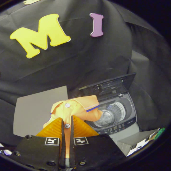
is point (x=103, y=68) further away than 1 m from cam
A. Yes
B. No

B

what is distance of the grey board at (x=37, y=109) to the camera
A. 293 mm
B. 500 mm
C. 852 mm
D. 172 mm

A

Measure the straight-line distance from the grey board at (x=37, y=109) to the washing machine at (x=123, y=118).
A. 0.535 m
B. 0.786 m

A

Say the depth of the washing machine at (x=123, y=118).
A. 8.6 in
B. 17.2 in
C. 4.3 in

B

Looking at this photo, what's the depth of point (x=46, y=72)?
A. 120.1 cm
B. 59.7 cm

B

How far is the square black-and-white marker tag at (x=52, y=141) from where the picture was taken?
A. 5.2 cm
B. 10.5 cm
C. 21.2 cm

A

